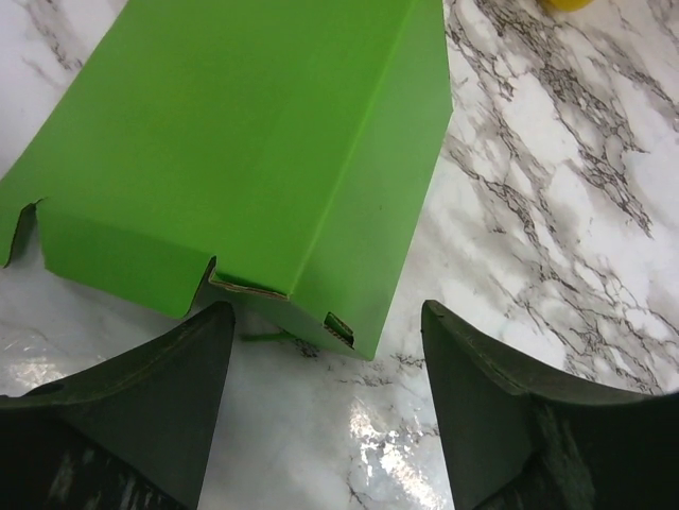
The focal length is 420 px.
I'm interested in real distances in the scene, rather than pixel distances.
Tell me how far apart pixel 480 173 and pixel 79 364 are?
0.659 ft

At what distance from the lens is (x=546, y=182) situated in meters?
0.23

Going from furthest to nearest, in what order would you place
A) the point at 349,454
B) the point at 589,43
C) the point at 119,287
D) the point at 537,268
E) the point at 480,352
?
1. the point at 589,43
2. the point at 537,268
3. the point at 349,454
4. the point at 119,287
5. the point at 480,352

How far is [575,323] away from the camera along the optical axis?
223 mm

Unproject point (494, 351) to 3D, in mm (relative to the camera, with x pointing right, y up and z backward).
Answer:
(35, -22, -96)

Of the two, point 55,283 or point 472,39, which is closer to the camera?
point 55,283

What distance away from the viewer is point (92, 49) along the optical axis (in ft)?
0.56

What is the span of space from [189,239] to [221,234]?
1.0 cm

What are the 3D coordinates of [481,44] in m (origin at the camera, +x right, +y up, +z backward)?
(0.080, 0.123, -0.239)

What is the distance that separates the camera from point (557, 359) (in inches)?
8.46

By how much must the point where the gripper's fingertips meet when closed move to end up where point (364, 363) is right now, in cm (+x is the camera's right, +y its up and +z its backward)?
(1.6, -2.7, -3.3)

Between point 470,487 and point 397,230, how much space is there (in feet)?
0.31

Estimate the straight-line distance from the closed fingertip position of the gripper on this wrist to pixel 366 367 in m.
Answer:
0.05

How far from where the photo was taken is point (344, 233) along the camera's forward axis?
0.395 ft

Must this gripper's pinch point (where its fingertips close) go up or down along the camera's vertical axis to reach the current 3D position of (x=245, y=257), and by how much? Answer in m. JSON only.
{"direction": "up", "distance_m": 0.020}

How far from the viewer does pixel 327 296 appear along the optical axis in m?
0.12

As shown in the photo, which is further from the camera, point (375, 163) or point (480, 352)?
point (375, 163)

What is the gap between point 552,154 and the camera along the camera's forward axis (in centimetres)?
24.0

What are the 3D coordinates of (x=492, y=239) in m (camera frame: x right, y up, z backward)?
(0.078, 0.009, -0.216)

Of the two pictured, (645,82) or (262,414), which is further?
(645,82)

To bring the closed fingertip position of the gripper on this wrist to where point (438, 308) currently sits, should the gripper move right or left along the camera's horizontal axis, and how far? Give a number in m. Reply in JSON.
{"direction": "right", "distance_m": 0.037}

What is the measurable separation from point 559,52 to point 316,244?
0.24m

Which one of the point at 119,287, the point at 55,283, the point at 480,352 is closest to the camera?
the point at 480,352

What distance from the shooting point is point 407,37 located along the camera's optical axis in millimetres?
127

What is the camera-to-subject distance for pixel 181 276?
0.377 ft

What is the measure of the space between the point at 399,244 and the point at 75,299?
126 millimetres

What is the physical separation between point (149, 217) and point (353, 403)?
0.11 metres
